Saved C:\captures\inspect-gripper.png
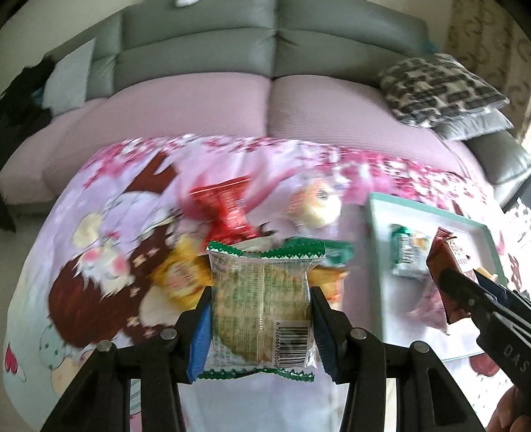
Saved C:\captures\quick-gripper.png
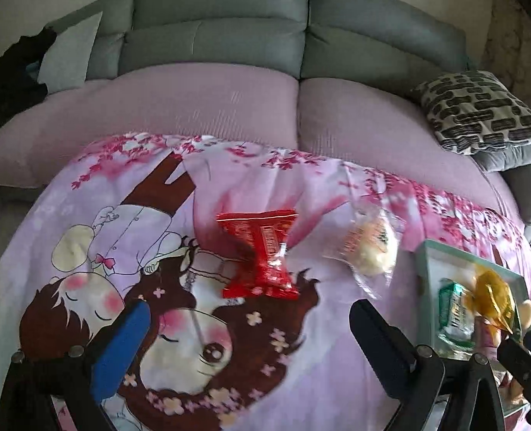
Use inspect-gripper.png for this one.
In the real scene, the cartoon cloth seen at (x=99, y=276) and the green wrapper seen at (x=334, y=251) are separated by 28.7 cm, point to point.
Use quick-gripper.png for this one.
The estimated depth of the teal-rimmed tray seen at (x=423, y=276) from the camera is 22.3 cm.
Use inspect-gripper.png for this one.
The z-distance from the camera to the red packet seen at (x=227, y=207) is 24.5 cm.
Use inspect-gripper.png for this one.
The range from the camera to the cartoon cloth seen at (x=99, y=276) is 21.9 cm.
